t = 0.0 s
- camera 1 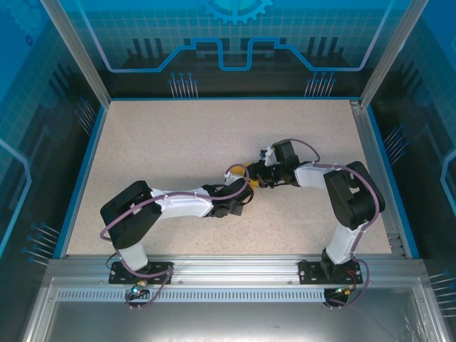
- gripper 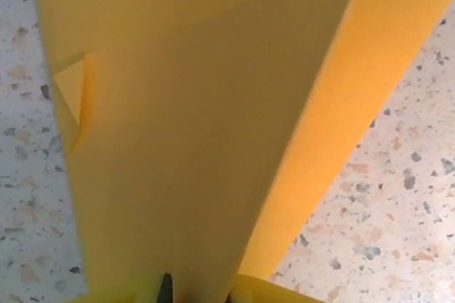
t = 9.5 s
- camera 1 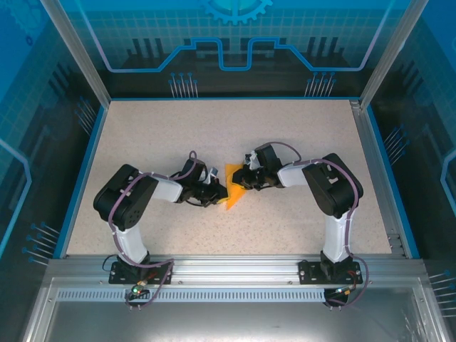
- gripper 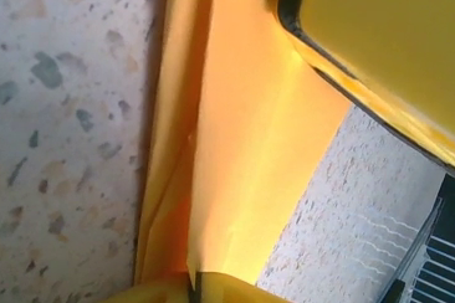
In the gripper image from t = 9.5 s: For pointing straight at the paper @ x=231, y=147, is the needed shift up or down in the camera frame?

Up.

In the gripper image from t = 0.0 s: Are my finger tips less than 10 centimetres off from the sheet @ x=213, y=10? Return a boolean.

True

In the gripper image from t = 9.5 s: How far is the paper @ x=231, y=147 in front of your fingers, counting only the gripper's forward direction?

About 1.2 centimetres.

